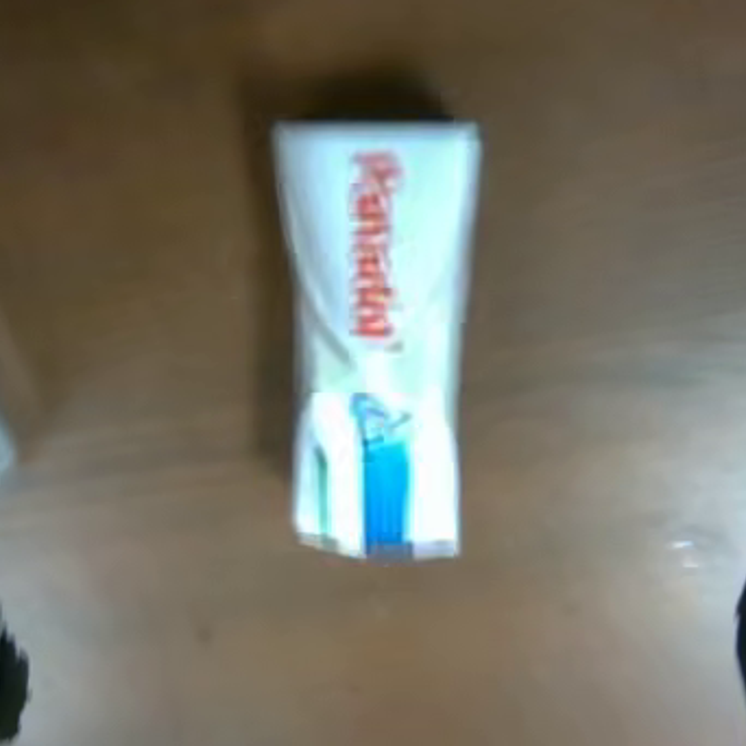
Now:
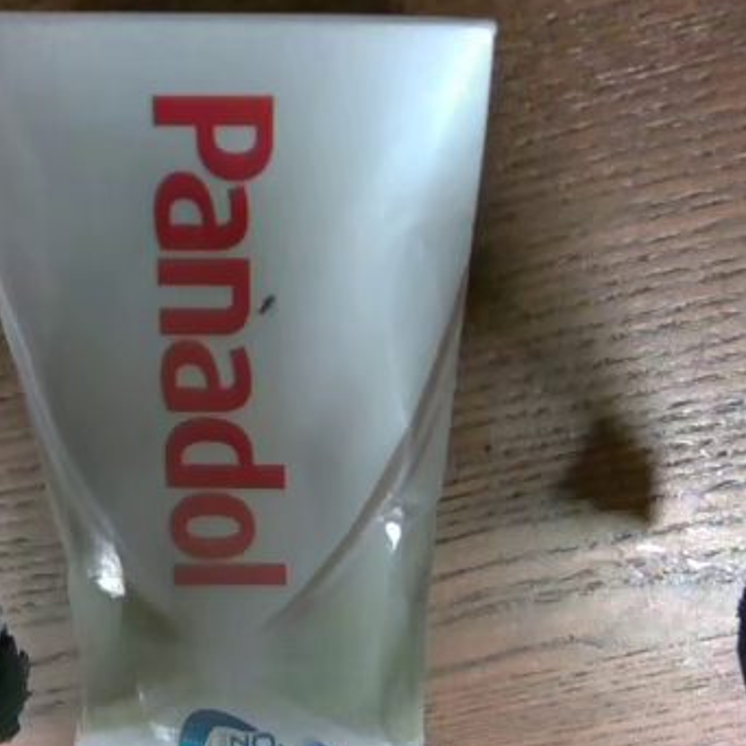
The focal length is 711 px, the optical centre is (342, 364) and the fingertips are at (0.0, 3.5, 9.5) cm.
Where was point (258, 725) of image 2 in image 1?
[379, 399]
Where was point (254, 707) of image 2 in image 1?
[378, 391]
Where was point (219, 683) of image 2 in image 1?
[365, 380]
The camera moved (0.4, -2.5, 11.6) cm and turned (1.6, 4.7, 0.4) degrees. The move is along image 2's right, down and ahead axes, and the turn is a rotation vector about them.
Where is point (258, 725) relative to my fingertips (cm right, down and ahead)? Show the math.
Same point in image 1: (379, 399)
Lens distortion: small
With the camera's turn undone = (379, 399) rotated by (-1.6, -4.7, -0.4) degrees = (321, 419)
Parallax in y = 419 - 725 = -306 px
Pixels from centre = 419 - 364 = 55 px
Depth = (focal length · move down - pixels from centre · move ahead) / parallax = (711 · (-2.5) - 55 · 11.6) / (-306) = (-1777.5 - 638) / (-306) = -2415.5 / (-306) = 7.9 cm
Right of the camera = (x - centre x) · depth / focal length = (258 - 342) · 7.9 / 711 = -0.9 cm
Down from the camera = (y - centre y) · depth / focal length = (725 - 364) · 7.9 / 711 = 4.0 cm
Offset = (right, down, depth) - fingertips = (-0.9, 4.0, 7.9) - (0.0, 3.5, 9.5) = (-0.9, 0.5, -1.6) cm
Is that point where the fingertips would close? yes
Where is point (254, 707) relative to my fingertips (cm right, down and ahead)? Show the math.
Same point in image 1: (378, 391)
Lens distortion: small
With the camera's turn undone = (378, 391) rotated by (-1.6, -4.7, -0.4) degrees = (320, 411)
Parallax in y = 411 - 707 = -296 px
Pixels from centre = 411 - 364 = 47 px
Depth = (focal length · move down - pixels from centre · move ahead) / parallax = (711 · (-2.5) - 47 · 11.6) / (-296) = (-1777.5 - 545.2) / (-296) = -2322.7 / (-296) = 7.8 cm
Right of the camera = (x - centre x) · depth / focal length = (254 - 342) · 7.8 / 711 = -1.0 cm
Down from the camera = (y - centre y) · depth / focal length = (707 - 364) · 7.8 / 711 = 3.8 cm
Offset = (right, down, depth) - fingertips = (-1.0, 3.8, 7.8) - (0.0, 3.5, 9.5) = (-1.0, 0.3, -1.7) cm
Is that point where the fingertips would close? yes
